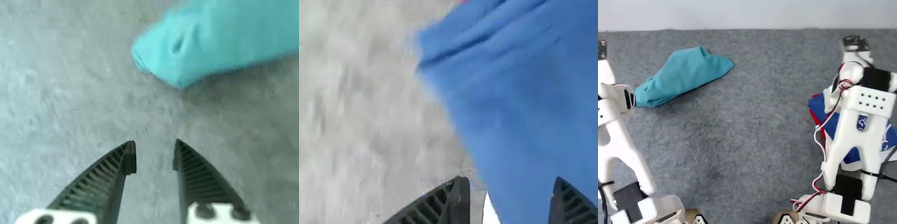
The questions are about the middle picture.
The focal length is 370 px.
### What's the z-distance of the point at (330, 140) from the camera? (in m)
The z-distance from the camera to the point at (330, 140) is 0.261 metres.

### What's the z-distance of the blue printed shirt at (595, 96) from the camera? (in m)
The z-distance from the camera to the blue printed shirt at (595, 96) is 0.163 metres.

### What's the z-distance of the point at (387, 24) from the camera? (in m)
The z-distance from the camera to the point at (387, 24) is 0.247 metres.

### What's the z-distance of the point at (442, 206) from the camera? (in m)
The z-distance from the camera to the point at (442, 206) is 0.116 metres.

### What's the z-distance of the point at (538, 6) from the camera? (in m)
The z-distance from the camera to the point at (538, 6) is 0.152 metres.

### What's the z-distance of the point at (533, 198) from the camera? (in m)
The z-distance from the camera to the point at (533, 198) is 0.163 metres.

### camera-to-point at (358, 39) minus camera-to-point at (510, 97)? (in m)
Along the optical axis, the point at (358, 39) is offset behind the point at (510, 97) by 0.087 metres.

